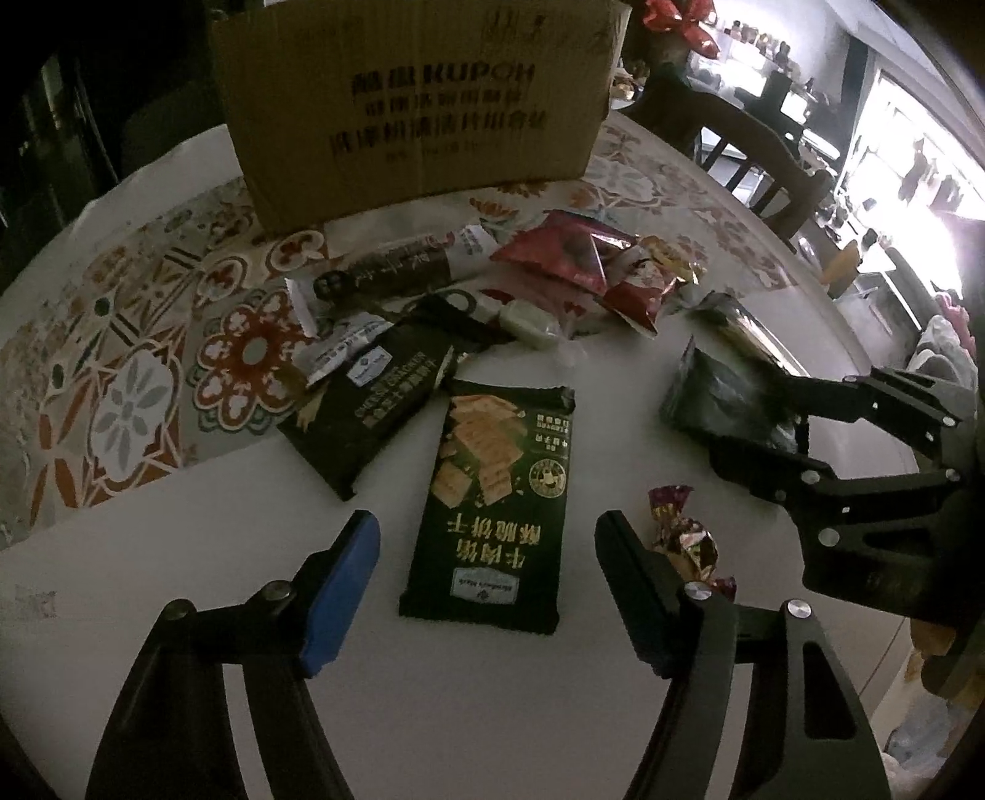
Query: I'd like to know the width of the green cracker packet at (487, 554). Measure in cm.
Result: roughly 5 cm
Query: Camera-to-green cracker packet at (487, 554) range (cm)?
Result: roughly 11 cm
